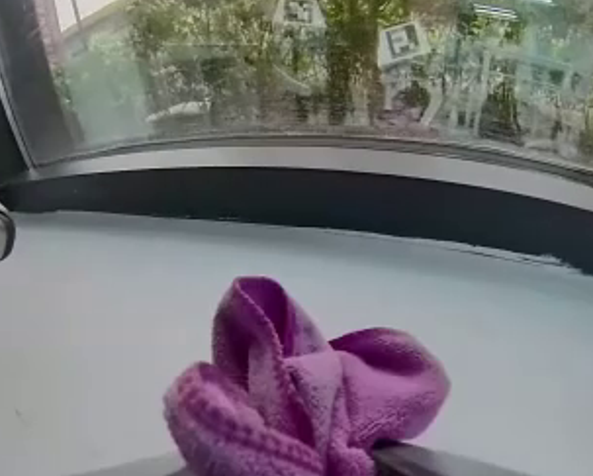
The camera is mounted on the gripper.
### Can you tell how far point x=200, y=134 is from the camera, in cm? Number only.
33

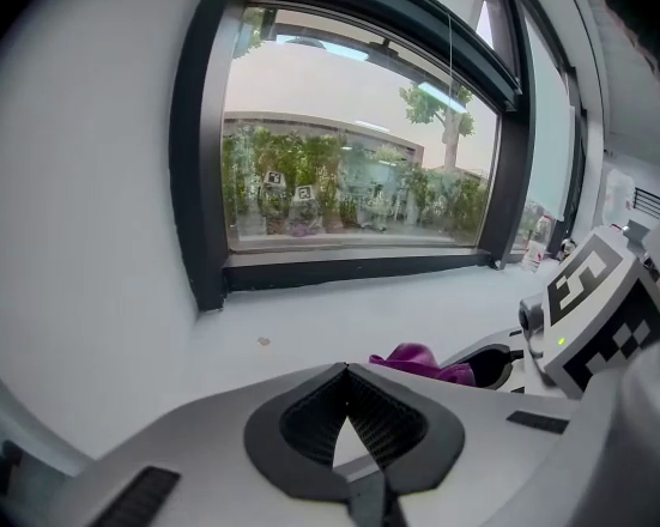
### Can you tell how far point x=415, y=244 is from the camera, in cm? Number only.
51

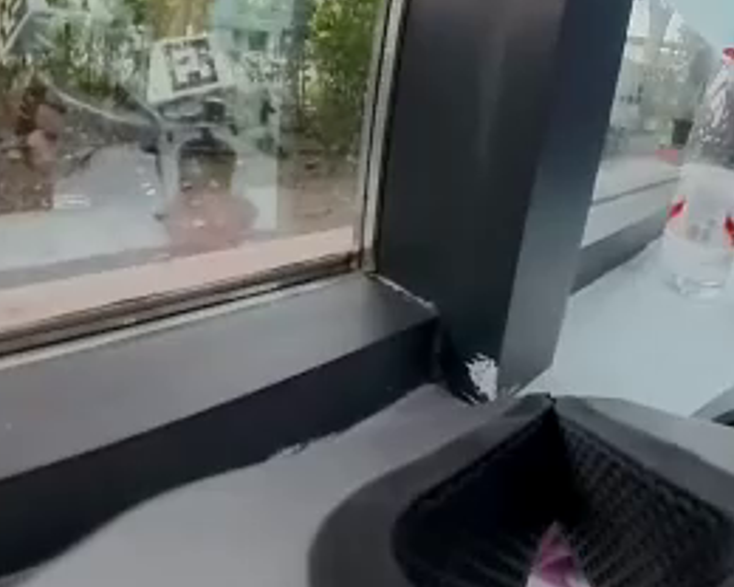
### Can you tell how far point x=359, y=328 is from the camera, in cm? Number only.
24

